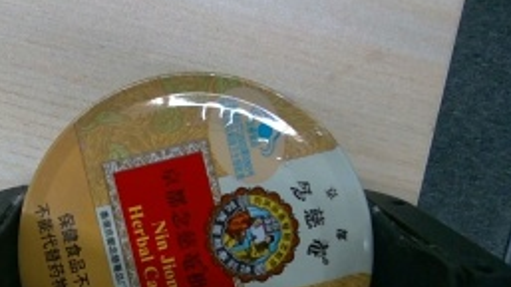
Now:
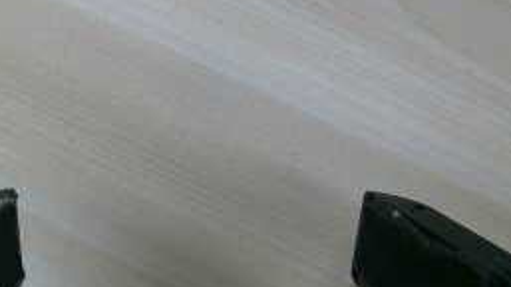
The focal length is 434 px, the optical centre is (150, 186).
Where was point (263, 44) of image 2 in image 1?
out of view
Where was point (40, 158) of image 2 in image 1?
out of view
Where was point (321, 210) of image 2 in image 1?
out of view
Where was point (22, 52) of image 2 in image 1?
out of view
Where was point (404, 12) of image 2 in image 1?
out of view
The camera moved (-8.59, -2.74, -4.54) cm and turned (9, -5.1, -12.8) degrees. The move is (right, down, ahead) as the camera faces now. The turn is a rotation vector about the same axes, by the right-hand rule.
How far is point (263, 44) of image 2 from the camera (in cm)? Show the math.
Same point in image 1: out of view, so can't triangulate
Depth ≈ 17.1 cm
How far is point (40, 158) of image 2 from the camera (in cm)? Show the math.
Same point in image 1: out of view, so can't triangulate
Depth ≈ 16.7 cm
